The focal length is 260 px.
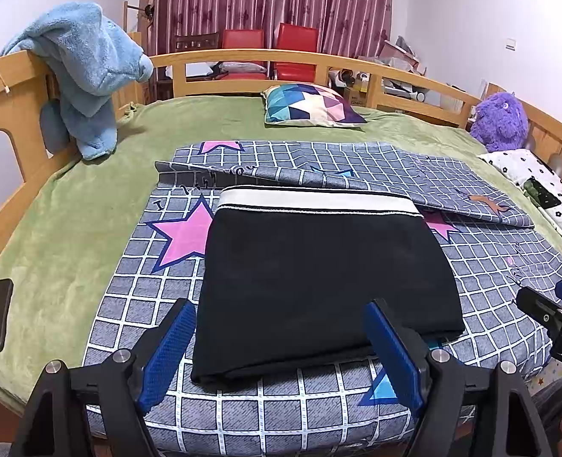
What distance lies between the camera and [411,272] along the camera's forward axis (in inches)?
12.27

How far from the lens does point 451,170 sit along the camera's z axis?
720 mm

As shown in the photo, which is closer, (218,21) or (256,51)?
(256,51)

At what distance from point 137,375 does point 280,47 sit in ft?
7.734

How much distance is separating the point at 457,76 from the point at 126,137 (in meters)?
2.144

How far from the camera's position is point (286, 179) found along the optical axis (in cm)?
46.0

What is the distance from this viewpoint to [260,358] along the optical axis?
217mm

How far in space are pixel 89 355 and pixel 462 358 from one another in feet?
1.523

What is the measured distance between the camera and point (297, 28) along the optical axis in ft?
5.843

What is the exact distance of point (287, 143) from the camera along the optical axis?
2.267 feet

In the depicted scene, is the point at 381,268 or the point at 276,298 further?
the point at 381,268

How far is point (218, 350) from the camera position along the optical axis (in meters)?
0.224

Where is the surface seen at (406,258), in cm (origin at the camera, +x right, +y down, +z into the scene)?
(17.1, 4.1, 32.8)

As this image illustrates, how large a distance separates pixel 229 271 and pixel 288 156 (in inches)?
16.47

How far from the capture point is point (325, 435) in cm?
20.3

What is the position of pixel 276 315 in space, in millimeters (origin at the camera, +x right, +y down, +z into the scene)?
(-4, 88, 256)

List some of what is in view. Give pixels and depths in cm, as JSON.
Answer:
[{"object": "black pants", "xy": [319, 273], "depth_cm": 30.2}, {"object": "cream waistband", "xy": [314, 198], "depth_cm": 39.3}, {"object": "patterned cushion", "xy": [310, 105], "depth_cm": 84.3}, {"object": "grey star-patterned quilt", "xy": [148, 290], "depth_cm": 30.7}, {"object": "blue plush towel", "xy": [85, 68], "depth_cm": 41.7}]

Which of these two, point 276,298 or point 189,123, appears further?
point 189,123
